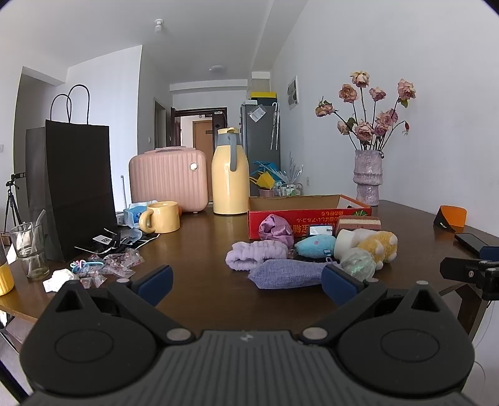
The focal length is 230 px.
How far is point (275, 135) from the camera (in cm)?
338.8
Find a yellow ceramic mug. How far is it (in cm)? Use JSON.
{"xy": [162, 215], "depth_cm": 62.6}
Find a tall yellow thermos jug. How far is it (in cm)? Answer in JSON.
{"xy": [229, 164], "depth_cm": 79.5}
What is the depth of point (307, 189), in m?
2.384
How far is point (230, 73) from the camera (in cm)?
402.6
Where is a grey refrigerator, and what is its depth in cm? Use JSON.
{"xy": [255, 134], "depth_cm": 337.2}
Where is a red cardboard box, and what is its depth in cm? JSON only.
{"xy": [302, 212], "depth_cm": 55.4}
